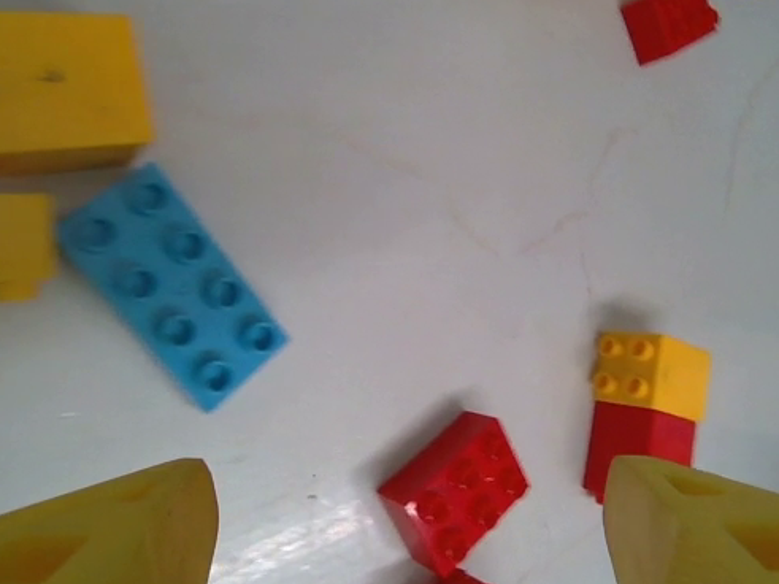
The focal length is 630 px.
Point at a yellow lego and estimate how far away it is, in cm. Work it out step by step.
Pixel: (43, 92)
Edges: (33, 13), (49, 172)
Size in the image = √((49 − 33)² + (172 − 13)²) = 160 px
Actual size ≈ 3.8 cm
Depth = focal length × actual size / size in the image = 630 × 3.8 / 160 = 15.0 cm
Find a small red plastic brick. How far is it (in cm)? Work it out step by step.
Pixel: (464, 481)
Edges: (405, 539), (509, 446)
Size in the image = √((509 − 405)² + (539 − 446)²) = 140 px
Actual size ≈ 4.8 cm
Depth = focal length × actual size / size in the image = 630 × 4.8 / 140 = 21.6 cm
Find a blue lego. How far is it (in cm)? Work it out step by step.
Pixel: (135, 242)
Edges: (100, 196), (242, 381)
Size in the image = √((242 − 100)² + (381 − 196)²) = 233 px
Actual size ≈ 6.1 cm
Depth = focal length × actual size / size in the image = 630 × 6.1 / 233 = 16.5 cm
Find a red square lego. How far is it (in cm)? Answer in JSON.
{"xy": [625, 429], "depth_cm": 26.4}
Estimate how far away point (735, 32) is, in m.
0.374
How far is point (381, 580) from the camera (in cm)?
21.6
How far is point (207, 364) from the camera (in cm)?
16.5
